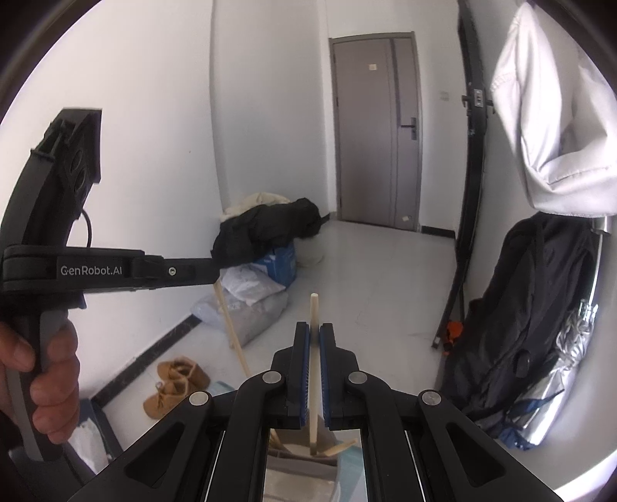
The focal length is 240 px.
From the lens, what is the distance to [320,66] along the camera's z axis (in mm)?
1674

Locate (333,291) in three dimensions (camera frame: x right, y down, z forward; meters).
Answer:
(0.106, 0.132, 1.363)

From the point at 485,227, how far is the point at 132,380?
1.672 m

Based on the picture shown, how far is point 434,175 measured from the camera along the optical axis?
1835 mm

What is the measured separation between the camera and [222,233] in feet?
3.461

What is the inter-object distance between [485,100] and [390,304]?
1.055 metres

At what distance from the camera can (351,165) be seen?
7.140 ft

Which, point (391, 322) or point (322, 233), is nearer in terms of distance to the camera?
point (391, 322)

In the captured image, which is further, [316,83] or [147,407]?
[316,83]

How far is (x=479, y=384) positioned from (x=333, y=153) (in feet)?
7.501

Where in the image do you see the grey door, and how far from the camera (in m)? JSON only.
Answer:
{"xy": [376, 131], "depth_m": 1.891}

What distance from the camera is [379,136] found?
74.80 inches

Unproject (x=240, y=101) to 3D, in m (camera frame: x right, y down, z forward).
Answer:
(-0.426, -0.949, 1.067)

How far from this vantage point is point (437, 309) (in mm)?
1144

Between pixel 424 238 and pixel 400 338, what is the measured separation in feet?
4.293

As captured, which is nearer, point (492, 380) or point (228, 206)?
point (492, 380)

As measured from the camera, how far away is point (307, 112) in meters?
1.699

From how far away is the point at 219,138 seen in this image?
103.1 centimetres
